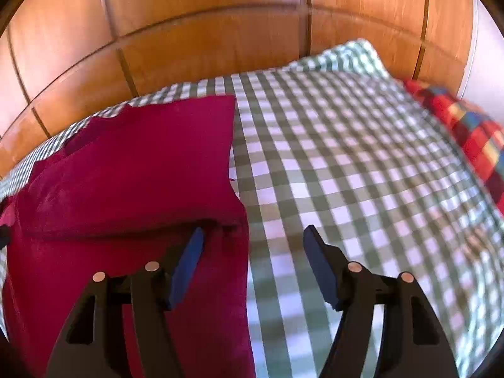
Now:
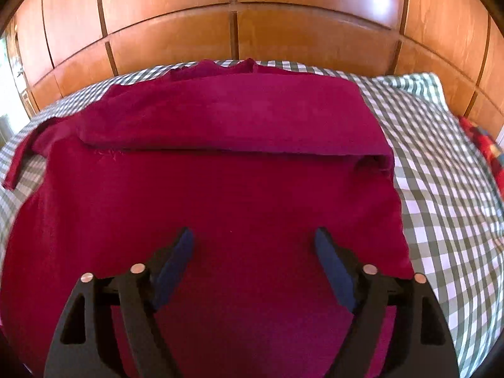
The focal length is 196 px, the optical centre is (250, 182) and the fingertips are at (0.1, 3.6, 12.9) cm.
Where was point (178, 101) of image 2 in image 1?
[61, 184]
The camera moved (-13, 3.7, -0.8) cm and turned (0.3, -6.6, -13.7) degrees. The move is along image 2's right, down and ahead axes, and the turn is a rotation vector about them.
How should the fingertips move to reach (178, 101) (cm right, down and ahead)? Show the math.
In image 1: (61, 184)
Lens distortion: too large to triangulate
Depth by eye: about 18.9 cm
Right of the camera: about -7.8 cm
Down from the camera: about -8.8 cm
Offset = (right, down, depth) - fingertips = (-7.8, -8.8, 18.9) - (0.1, 3.6, 12.9) = (-7.9, -12.4, 6.0) cm
Between the fingers? no
